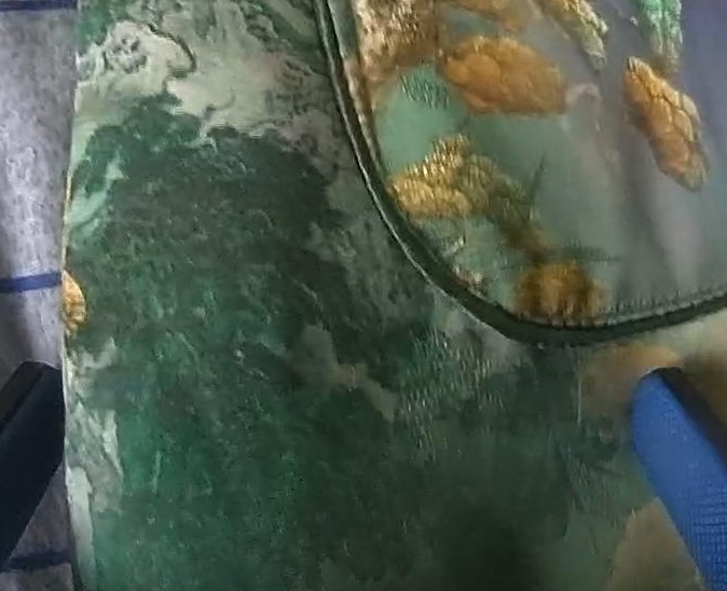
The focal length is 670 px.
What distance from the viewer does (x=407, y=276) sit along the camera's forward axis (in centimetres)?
8.8

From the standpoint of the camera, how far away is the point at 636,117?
111 millimetres

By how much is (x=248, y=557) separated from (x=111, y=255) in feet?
0.136

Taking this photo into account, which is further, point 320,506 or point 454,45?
point 454,45

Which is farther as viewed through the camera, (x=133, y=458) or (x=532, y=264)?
(x=532, y=264)

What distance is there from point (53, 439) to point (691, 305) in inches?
4.24

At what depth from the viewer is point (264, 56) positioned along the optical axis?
0.292ft

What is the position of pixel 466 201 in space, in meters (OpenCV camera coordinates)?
(0.015, -0.013, 0.093)

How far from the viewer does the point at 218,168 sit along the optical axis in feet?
0.275

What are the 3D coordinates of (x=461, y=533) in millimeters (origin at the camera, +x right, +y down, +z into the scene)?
(13, 33, 87)

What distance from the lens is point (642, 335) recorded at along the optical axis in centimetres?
10.2

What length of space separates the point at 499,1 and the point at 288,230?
0.058 m

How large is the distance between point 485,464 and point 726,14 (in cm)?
11.3

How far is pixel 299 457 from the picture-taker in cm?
8.0

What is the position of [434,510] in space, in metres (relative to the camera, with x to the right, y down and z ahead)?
(0.009, 0.029, 0.086)

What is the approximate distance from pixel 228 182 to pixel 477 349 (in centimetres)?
4.0

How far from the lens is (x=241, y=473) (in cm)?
7.7

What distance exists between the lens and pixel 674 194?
0.362 feet

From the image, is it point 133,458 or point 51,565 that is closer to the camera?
point 133,458

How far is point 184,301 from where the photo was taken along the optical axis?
0.079m
